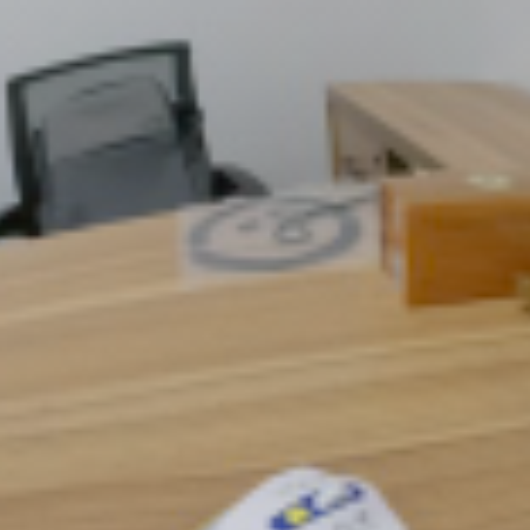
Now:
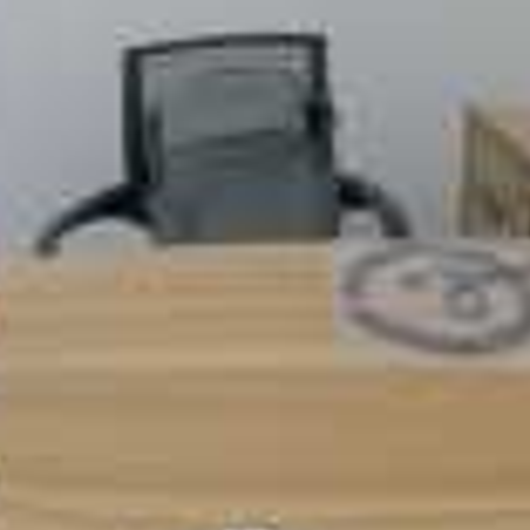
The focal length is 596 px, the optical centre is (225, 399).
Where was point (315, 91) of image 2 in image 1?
[180, 93]
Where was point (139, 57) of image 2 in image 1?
[22, 84]
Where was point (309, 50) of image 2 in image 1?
[173, 57]
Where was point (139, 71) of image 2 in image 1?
[22, 97]
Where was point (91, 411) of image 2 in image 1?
out of view
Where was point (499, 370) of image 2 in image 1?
[314, 275]
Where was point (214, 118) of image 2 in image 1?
[91, 131]
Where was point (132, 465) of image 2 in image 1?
[19, 381]
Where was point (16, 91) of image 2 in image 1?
out of view
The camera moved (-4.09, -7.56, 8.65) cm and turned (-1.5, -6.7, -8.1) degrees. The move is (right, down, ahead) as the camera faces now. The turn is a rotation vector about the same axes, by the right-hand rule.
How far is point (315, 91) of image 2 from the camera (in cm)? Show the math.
In image 1: (180, 93)
Lens distortion: too large to triangulate
Depth ≈ 107.3 cm
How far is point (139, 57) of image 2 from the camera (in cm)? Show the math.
In image 1: (22, 84)
Lens distortion: too large to triangulate
Depth ≈ 112.4 cm
